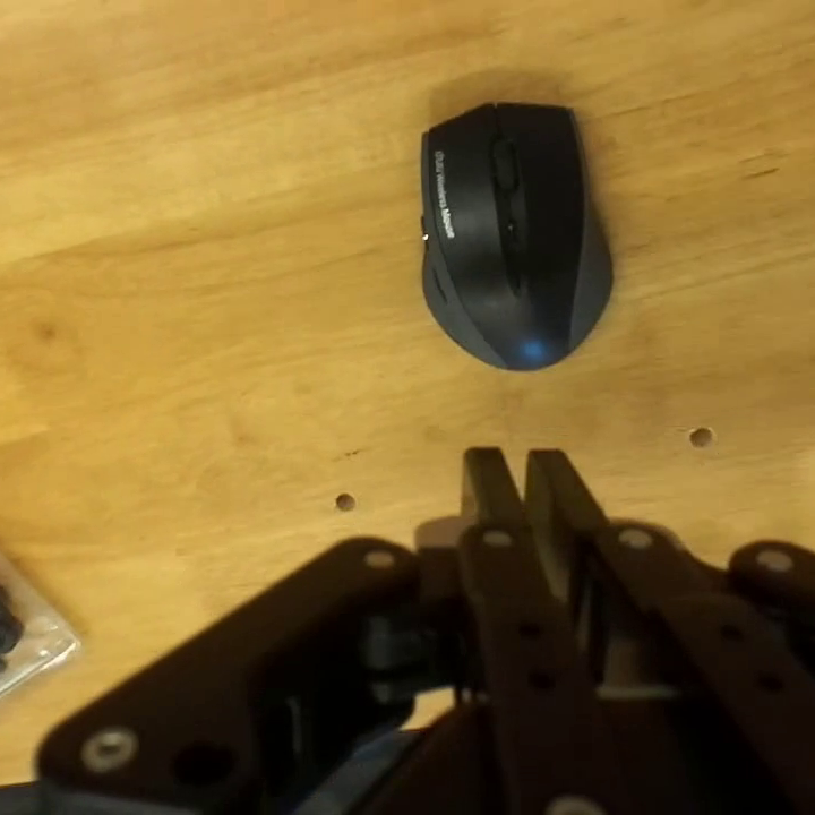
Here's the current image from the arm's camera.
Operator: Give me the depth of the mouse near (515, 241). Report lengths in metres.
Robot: 0.277 m
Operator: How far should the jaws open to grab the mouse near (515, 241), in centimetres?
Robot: 6.3 cm
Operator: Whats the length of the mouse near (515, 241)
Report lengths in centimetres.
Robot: 9.3 cm
